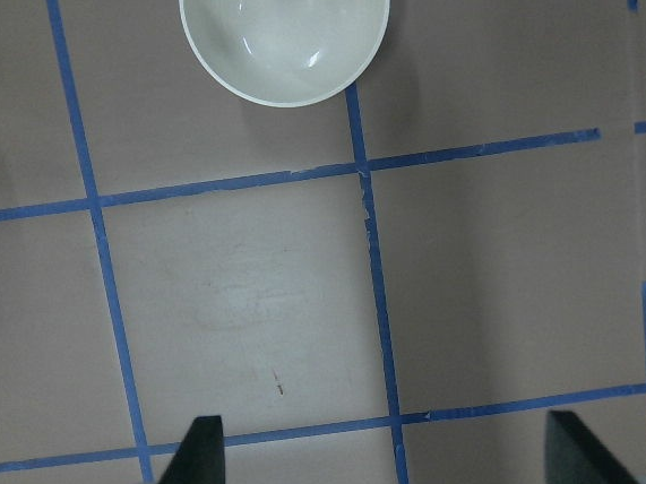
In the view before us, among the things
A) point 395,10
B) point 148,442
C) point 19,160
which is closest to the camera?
point 395,10

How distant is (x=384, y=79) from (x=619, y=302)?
29.2cm

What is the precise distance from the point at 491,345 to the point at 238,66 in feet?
1.086

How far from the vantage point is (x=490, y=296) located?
1.548ft

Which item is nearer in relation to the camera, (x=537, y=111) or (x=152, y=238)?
(x=537, y=111)

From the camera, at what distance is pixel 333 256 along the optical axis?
47.1 cm

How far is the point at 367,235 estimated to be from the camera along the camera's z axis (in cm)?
46.7

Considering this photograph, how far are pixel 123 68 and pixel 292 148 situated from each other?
159mm

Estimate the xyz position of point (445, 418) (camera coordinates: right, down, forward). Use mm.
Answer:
(115, 167, 492)

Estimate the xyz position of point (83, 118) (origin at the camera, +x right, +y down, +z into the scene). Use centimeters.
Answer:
(-20.8, -10.7, 46.0)

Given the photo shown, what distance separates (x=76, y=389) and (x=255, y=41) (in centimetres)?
35.8

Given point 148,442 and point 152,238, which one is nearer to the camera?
point 152,238

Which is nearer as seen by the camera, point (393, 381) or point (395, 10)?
point (395, 10)

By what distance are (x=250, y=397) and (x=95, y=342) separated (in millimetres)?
152

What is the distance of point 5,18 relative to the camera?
0.449 metres

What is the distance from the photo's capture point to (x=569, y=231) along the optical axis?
46.0cm

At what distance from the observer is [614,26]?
1.412 feet

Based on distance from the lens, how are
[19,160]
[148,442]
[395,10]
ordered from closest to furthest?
[395,10] < [19,160] < [148,442]

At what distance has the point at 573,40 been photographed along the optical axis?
0.434 meters

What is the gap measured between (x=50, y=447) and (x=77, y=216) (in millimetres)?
225

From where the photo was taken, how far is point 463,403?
489mm

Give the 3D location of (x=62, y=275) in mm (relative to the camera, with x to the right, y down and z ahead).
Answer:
(-235, 30, 483)

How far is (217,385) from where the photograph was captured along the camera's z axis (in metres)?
0.495
